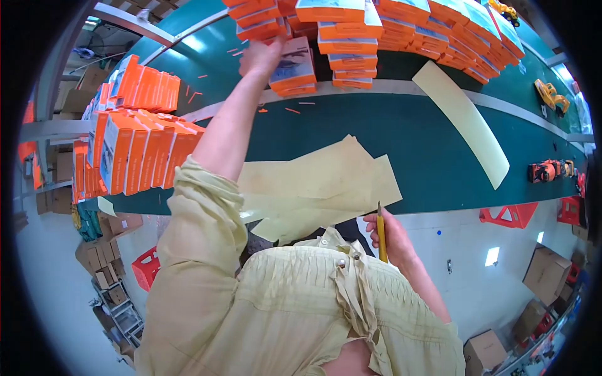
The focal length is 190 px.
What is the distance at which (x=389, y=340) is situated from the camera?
0.138 m

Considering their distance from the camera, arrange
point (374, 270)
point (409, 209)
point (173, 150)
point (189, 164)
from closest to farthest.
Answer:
point (189, 164)
point (374, 270)
point (173, 150)
point (409, 209)

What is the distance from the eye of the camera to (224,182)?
8.54 inches

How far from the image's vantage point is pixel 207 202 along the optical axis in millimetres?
194

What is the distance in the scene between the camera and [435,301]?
0.271 m

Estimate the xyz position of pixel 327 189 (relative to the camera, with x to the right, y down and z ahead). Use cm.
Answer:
(4.6, -1.8, 45.0)

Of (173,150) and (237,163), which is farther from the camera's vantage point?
(173,150)

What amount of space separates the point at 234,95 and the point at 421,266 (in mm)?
432

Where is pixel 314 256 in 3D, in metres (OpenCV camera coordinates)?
(0.008, 0.073, 0.231)

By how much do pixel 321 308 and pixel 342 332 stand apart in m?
0.035

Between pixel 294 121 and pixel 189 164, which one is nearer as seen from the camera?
pixel 189 164

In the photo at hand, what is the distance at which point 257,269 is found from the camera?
0.651ft

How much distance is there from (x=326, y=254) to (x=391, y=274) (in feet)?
0.294

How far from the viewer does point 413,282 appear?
303 millimetres

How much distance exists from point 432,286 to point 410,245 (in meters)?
0.102

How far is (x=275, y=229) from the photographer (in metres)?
0.520

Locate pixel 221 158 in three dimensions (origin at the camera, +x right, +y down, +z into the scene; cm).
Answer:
(-10.7, -4.8, 21.6)

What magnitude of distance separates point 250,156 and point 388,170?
0.351 m

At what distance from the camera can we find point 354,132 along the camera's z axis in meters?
0.424

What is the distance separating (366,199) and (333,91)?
10.67 inches

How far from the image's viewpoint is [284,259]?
9.11 inches

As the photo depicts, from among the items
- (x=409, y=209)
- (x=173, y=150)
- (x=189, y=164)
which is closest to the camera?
(x=189, y=164)

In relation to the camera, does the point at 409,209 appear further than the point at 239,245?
Yes
